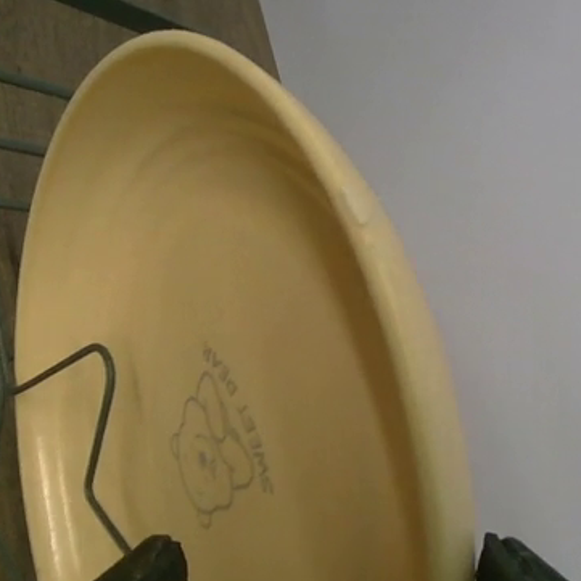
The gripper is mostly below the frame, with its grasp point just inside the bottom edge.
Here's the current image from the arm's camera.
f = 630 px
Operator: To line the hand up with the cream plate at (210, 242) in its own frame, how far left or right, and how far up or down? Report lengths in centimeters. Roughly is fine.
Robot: 3 to the left; 3 up
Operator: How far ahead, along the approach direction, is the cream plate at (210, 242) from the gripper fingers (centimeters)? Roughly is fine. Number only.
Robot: 9
